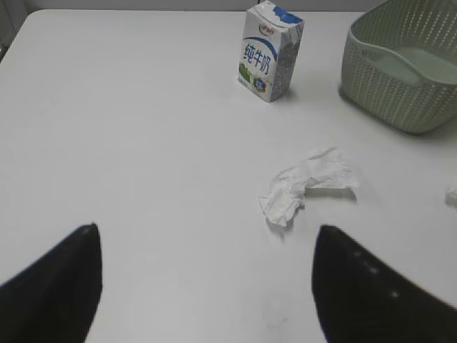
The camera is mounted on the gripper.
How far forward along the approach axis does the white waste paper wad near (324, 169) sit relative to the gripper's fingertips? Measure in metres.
roughly 0.297 meters
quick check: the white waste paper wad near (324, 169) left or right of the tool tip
right
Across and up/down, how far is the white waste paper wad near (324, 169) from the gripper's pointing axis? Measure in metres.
0.130 meters right, 0.099 meters down
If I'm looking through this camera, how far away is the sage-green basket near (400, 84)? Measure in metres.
roughly 0.448 meters
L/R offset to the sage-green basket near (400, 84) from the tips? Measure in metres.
0.220 meters right
